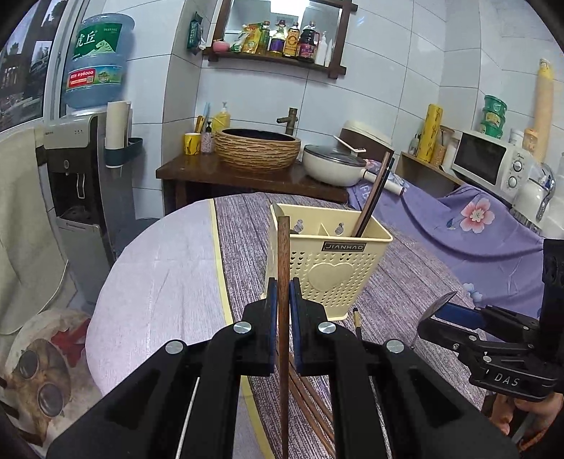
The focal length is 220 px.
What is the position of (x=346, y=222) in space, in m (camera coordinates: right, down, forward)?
(0.088, -0.010, 0.296)

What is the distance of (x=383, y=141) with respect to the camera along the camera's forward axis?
1.004 m

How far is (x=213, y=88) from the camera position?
988mm

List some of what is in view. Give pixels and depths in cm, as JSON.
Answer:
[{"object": "table", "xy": [156, 282], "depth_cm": 30.8}, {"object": "holder", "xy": [329, 267], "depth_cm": 24.4}]

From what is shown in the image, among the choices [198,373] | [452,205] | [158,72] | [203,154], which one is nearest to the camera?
[198,373]

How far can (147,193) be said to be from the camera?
0.867m

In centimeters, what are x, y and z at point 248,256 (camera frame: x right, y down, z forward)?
(-6.4, 5.0, 41.3)

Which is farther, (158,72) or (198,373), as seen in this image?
(158,72)

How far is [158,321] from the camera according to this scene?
0.251 metres

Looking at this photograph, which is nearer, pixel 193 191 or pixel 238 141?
pixel 238 141

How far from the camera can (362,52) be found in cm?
89.9

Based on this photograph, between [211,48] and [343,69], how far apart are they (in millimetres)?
708

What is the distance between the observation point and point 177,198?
2.780ft

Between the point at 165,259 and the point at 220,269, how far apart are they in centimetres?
10.4

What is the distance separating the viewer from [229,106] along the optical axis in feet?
3.446

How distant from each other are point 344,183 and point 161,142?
0.769 m

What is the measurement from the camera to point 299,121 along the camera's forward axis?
1.118 metres

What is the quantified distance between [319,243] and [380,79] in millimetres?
1287
